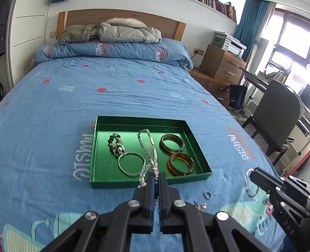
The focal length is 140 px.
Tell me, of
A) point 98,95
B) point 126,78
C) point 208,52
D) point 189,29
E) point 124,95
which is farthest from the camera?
point 208,52

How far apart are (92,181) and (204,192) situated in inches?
10.68

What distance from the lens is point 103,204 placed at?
24.1 cm

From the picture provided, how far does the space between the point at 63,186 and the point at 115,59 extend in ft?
3.507

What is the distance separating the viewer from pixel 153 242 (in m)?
0.204

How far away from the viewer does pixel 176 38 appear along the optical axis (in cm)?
151.5

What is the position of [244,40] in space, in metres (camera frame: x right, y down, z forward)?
(1.367, -1.368, 1.525)

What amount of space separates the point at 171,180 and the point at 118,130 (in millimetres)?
220

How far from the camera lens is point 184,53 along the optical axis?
128.2cm

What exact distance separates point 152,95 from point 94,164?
0.442 metres

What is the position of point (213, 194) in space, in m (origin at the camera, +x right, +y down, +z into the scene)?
(0.157, 0.179, 0.315)

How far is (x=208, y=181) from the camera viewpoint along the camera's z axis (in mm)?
346

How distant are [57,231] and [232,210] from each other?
423 mm

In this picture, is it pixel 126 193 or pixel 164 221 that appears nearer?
pixel 164 221

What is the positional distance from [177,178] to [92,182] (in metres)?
0.188

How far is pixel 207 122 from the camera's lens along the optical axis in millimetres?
593

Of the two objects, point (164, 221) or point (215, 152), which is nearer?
point (164, 221)

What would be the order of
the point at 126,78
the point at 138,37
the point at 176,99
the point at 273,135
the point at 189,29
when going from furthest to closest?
1. the point at 189,29
2. the point at 138,37
3. the point at 273,135
4. the point at 126,78
5. the point at 176,99

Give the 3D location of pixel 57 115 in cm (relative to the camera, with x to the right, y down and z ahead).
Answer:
(-34.1, -4.4, 40.1)

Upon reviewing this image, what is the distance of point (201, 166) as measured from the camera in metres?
0.376

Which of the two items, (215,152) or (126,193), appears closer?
(126,193)

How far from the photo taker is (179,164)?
1.207 ft

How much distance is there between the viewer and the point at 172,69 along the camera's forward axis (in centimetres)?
117.0
